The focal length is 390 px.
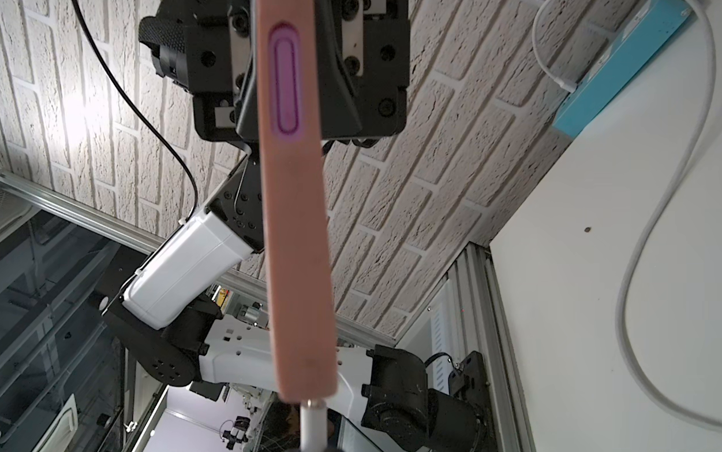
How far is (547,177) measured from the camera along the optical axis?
574mm

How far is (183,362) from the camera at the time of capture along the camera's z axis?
40.2 cm

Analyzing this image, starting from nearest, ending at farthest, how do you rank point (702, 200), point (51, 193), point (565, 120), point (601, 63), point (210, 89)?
point (210, 89)
point (702, 200)
point (601, 63)
point (565, 120)
point (51, 193)

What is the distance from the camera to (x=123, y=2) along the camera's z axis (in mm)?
549

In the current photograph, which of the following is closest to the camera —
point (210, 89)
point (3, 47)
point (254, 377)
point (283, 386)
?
point (283, 386)

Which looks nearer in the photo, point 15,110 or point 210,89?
point 210,89

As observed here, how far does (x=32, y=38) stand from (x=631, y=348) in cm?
87.2

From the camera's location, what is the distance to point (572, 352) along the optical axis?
0.40 meters

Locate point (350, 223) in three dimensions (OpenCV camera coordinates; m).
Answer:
(-0.025, -0.002, 0.715)

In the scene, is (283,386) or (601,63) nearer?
(283,386)

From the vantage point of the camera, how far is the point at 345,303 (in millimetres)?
820

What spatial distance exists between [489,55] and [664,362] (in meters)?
0.39

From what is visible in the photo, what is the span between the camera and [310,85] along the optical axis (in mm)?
72

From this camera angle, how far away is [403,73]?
0.20 m

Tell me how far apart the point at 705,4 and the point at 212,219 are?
508mm

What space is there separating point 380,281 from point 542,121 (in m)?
0.37

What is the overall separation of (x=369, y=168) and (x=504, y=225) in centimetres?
24.4

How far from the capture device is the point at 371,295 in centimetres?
80.1

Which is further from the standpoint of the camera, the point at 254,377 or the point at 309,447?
the point at 254,377

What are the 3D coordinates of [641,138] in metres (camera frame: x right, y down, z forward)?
(0.280, -0.081, 0.438)

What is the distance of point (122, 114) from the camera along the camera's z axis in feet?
2.10

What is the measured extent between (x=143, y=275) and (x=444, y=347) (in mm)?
466

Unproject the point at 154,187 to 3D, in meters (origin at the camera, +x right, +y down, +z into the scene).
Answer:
(-0.398, -0.068, 0.708)
